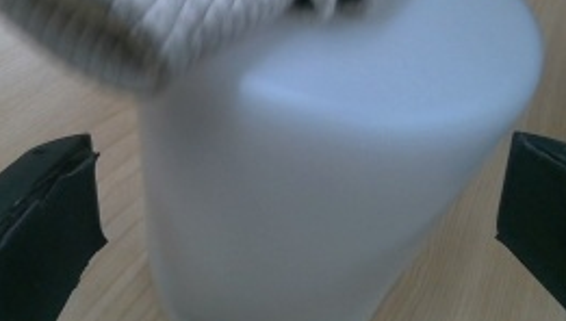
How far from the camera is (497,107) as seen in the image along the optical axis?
0.08 meters

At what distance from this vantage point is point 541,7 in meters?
0.35

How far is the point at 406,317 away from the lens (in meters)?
0.18

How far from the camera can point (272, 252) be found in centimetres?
10.4

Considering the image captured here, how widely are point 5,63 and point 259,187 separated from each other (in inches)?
7.93

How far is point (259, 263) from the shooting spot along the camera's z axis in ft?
0.35

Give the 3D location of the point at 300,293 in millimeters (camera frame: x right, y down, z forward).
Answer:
(4, 32, 117)

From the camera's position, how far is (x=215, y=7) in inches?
2.63

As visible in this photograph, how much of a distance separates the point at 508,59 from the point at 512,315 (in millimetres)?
134

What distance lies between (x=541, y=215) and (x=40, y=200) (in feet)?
0.27

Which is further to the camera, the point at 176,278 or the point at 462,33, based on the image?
the point at 176,278

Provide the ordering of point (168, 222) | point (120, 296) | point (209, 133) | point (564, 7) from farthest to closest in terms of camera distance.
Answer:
point (564, 7) → point (120, 296) → point (168, 222) → point (209, 133)

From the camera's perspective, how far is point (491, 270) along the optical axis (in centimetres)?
20.2

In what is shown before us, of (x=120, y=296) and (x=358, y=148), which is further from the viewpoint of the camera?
(x=120, y=296)

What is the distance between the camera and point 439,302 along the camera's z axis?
189mm

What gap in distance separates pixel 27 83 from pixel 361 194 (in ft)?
0.65

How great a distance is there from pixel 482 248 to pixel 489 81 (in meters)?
0.14

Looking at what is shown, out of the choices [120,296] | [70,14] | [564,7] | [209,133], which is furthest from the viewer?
[564,7]

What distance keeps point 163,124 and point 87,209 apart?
0.85 inches

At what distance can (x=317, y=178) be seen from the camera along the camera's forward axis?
0.08 m

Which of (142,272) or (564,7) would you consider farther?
(564,7)

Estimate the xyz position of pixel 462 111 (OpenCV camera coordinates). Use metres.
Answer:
(0.030, -0.008, 0.081)

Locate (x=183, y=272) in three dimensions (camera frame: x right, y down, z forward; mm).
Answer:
(-27, 30, 127)
